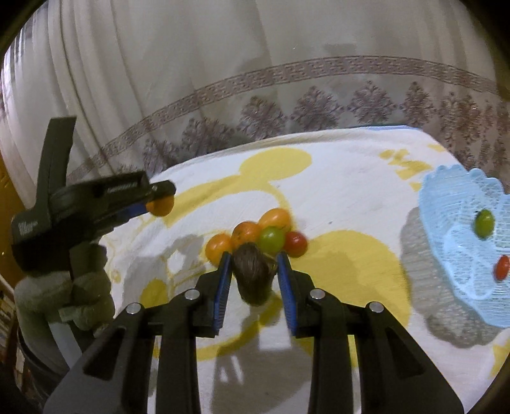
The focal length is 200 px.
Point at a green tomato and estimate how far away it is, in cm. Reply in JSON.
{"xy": [271, 240], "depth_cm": 20.4}
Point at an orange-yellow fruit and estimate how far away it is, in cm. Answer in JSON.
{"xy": [220, 243], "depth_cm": 23.1}
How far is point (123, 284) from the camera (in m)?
0.249
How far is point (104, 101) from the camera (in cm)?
38.2
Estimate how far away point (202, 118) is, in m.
0.502
